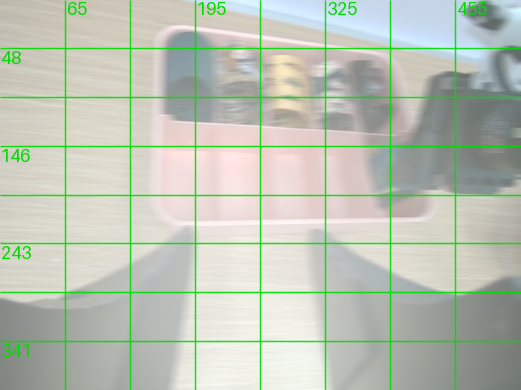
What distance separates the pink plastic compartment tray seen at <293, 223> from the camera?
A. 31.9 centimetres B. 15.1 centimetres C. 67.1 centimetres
A
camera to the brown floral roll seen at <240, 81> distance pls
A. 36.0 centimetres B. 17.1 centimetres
A
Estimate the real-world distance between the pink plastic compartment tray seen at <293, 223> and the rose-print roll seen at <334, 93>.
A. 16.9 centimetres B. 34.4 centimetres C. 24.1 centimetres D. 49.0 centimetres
A
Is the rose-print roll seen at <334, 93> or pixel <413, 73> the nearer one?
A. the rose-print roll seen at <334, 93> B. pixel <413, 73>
A
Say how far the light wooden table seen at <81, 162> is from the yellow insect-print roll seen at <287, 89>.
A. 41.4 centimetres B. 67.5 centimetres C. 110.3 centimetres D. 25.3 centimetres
D
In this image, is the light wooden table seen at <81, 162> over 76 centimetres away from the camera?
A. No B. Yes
A
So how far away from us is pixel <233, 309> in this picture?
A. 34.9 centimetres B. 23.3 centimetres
A
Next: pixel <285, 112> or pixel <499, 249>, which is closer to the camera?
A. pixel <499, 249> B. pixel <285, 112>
B
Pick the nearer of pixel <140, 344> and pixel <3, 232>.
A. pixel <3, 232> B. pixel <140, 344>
B
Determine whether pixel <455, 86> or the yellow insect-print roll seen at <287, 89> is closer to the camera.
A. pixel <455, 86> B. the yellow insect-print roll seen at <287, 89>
A
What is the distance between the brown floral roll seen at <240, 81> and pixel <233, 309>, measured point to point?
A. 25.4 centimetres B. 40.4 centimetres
A
